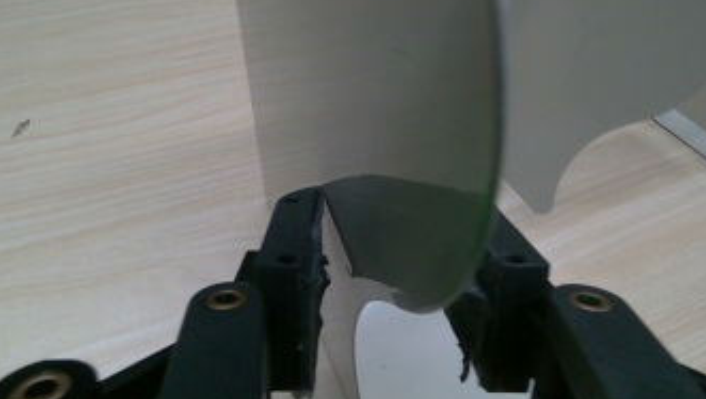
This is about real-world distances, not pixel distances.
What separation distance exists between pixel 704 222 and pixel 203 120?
26.8 cm

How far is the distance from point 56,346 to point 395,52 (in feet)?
0.56

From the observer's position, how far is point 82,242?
0.675 ft

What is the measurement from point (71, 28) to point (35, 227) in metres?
0.20

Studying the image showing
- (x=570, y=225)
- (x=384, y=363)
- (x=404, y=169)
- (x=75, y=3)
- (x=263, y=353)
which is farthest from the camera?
(x=75, y=3)

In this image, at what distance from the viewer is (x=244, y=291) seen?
2.91 inches

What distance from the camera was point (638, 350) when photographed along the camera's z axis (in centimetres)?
6.1

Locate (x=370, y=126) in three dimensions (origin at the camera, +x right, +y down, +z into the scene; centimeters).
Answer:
(0.3, -1.4, 9.2)

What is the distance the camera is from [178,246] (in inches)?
8.11

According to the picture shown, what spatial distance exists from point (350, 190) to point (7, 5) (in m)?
0.40

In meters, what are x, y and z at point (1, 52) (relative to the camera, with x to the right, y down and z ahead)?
(-0.241, -0.101, 0.311)

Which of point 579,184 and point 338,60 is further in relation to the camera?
point 579,184

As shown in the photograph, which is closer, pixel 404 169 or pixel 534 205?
pixel 404 169

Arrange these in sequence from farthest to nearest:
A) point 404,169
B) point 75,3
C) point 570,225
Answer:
1. point 75,3
2. point 570,225
3. point 404,169

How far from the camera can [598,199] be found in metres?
0.24

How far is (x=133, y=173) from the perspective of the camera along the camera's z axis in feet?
0.77

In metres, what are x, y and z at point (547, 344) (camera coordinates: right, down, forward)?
(0.031, 0.023, 0.073)

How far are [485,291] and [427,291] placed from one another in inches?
0.54

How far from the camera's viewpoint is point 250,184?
234mm

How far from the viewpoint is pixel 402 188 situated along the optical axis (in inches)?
3.52

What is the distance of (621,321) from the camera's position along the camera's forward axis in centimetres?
6.7

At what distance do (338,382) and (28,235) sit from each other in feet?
0.51
